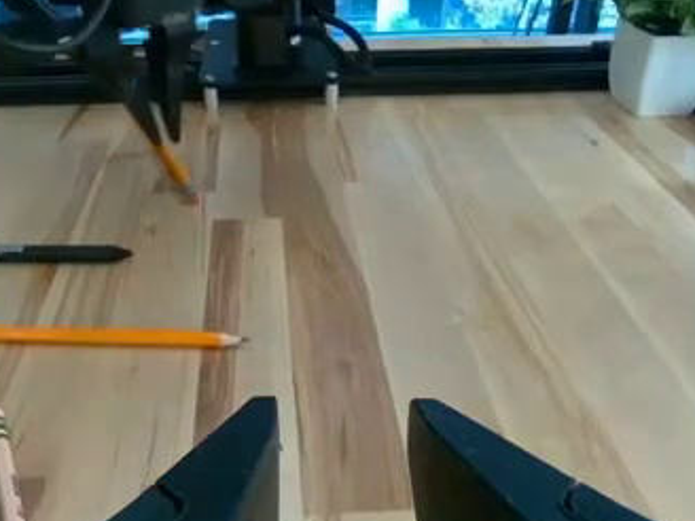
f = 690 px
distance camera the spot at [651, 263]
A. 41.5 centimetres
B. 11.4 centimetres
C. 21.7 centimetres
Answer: A.
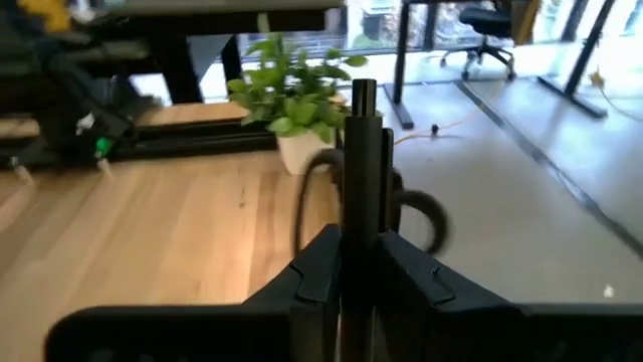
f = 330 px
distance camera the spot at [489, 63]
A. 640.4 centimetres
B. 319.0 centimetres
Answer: B.
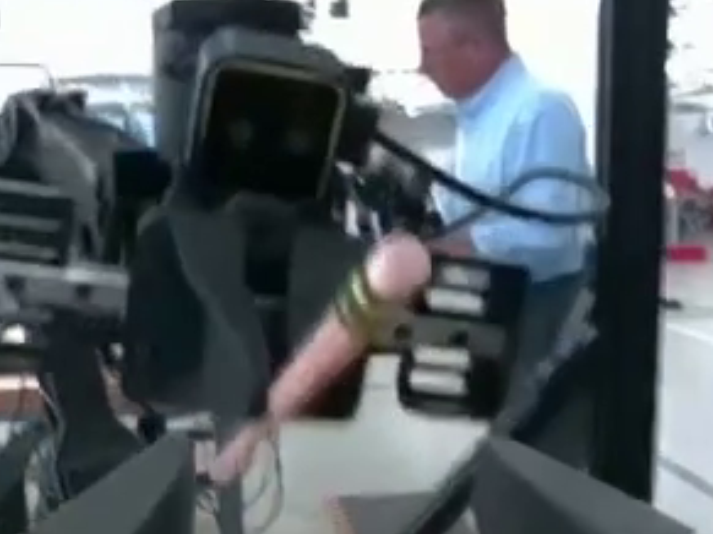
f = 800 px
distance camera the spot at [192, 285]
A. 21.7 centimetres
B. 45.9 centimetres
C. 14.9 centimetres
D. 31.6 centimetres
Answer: A.
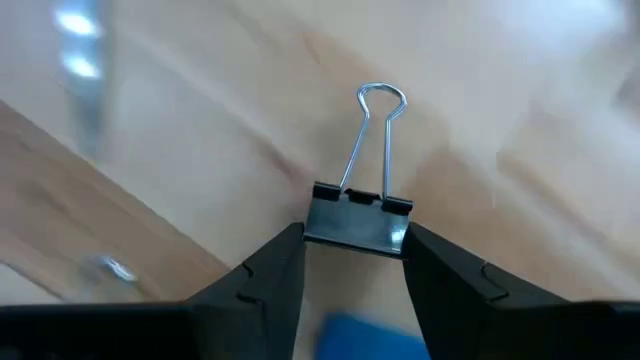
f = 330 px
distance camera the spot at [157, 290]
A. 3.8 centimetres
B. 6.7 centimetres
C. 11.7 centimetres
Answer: C.
